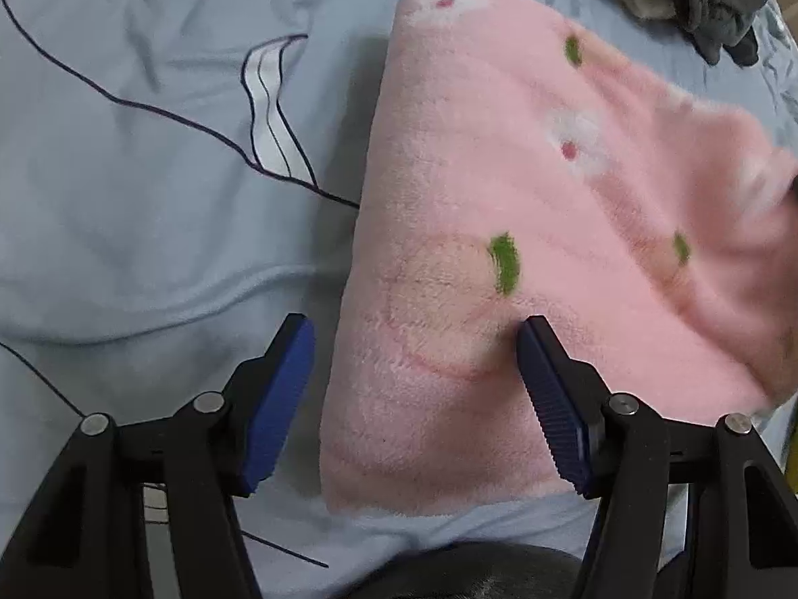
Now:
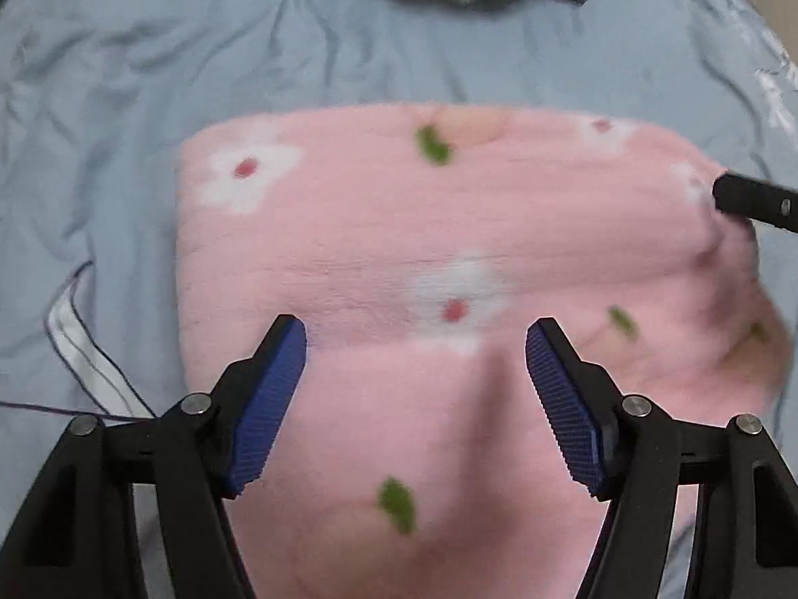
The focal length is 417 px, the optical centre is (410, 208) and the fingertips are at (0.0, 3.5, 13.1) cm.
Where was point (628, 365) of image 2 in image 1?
[672, 284]
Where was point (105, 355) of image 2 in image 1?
[281, 115]
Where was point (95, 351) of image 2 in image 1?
[274, 107]
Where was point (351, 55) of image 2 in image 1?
[564, 6]
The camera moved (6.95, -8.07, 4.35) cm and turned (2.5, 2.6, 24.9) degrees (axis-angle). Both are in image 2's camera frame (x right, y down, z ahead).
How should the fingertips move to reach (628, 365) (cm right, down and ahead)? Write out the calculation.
Match in image 1: (672, 284)
Lens distortion: too large to triangulate
Depth by eye ≈ 15.9 cm
Right of the camera ≈ 9.7 cm
Down from the camera ≈ 7.0 cm
From the fingertips = (right, down, depth) - fingertips = (9.7, 7.0, 15.9) - (0.0, 3.5, 13.1) = (9.7, 3.5, 2.8) cm
Between the fingers? no
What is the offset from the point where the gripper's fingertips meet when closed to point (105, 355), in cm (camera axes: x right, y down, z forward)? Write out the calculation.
Match in image 1: (281, 115)
Lens distortion: too large to triangulate
Depth by eye ≈ 15.8 cm
Right of the camera ≈ -15.3 cm
Down from the camera ≈ 7.4 cm
From the fingertips = (right, down, depth) - fingertips = (-15.3, 7.4, 15.8) - (0.0, 3.5, 13.1) = (-15.3, 3.9, 2.7) cm
Between the fingers? no
